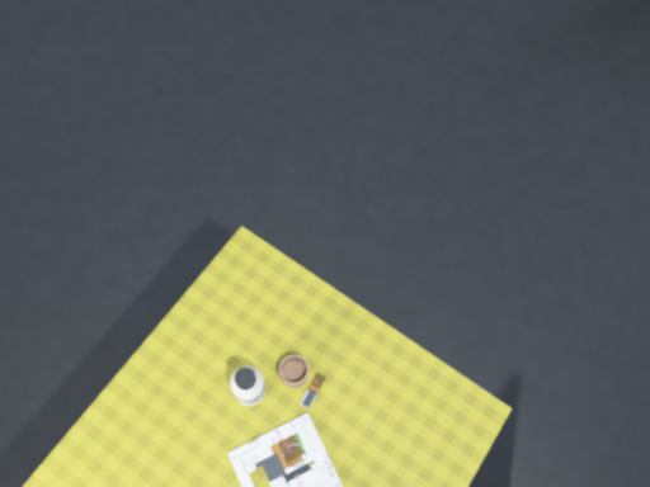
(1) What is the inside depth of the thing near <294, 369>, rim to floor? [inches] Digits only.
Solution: 0.9
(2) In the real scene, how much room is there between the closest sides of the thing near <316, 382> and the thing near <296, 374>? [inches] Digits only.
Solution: 0.3
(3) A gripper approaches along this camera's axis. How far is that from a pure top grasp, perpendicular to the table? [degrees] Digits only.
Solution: 23
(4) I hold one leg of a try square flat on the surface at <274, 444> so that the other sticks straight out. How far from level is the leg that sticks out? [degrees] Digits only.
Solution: 90
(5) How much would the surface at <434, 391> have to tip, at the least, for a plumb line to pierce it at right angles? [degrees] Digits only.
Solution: 0
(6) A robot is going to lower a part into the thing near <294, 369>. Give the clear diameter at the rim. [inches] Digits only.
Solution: 1.5
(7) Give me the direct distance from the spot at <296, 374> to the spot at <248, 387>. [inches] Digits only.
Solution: 4.8
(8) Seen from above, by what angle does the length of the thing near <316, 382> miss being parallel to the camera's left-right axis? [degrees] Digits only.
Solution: 61
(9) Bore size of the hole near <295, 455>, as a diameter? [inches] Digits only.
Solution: 1.3
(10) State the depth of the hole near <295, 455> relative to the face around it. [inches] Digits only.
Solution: 0.3
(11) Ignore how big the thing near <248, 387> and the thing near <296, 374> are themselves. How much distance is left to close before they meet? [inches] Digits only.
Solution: 1.0
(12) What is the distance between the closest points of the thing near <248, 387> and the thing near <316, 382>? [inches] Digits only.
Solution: 2.2
